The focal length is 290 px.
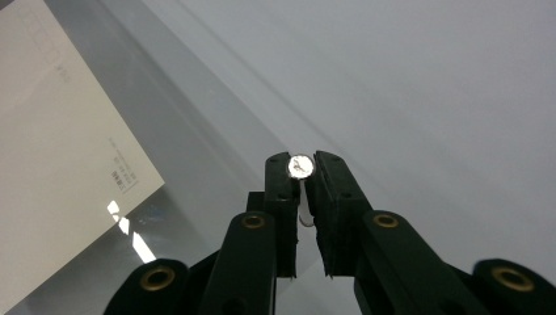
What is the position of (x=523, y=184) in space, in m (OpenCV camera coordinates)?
(0.156, 0.017, 0.179)

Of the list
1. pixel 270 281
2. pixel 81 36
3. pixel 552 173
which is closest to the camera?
pixel 270 281

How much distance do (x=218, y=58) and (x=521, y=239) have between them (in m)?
0.241

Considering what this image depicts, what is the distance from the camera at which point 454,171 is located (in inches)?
7.27

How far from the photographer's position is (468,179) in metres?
0.182

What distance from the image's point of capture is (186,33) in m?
0.247

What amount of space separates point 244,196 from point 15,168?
0.534 feet

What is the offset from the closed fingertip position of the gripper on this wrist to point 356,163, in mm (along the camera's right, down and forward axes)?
(43, -2, 78)

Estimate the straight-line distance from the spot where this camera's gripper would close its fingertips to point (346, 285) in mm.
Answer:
84

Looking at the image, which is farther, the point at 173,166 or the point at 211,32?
the point at 211,32

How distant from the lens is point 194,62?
0.233 meters

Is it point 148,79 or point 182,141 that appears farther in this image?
point 148,79

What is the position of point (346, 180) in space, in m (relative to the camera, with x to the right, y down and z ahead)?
(0.020, 0.007, 0.084)

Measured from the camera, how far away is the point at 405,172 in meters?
0.186

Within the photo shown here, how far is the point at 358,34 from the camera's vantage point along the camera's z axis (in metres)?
0.237

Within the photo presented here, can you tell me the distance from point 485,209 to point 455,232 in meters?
0.026

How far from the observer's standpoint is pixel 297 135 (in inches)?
7.90

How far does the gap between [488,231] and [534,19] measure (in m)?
0.193

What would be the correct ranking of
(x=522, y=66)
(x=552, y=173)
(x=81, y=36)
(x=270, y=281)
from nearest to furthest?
(x=270, y=281) < (x=552, y=173) < (x=522, y=66) < (x=81, y=36)

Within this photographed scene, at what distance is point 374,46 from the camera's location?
0.231 metres

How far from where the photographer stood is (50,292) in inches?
6.49

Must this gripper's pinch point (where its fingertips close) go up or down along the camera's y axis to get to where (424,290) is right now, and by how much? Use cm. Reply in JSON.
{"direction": "down", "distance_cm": 1.6}

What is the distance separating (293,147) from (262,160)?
23 mm

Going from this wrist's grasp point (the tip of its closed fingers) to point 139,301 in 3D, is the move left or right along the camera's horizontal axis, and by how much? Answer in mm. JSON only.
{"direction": "left", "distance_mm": 34}

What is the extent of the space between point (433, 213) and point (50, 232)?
0.780 feet

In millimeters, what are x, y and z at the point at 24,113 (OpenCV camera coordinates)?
(-193, -33, 216)

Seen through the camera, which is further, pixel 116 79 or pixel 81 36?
pixel 81 36
